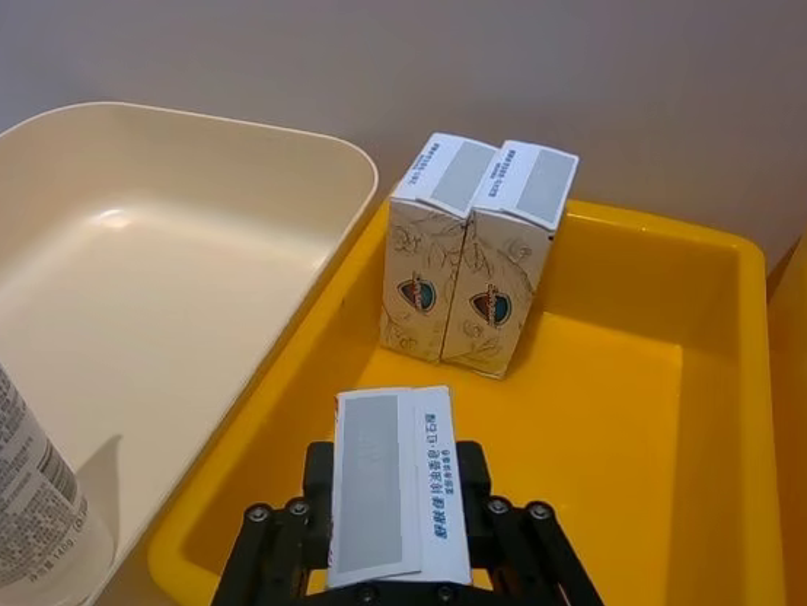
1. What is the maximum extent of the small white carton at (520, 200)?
4.4in
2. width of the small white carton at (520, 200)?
1.3in
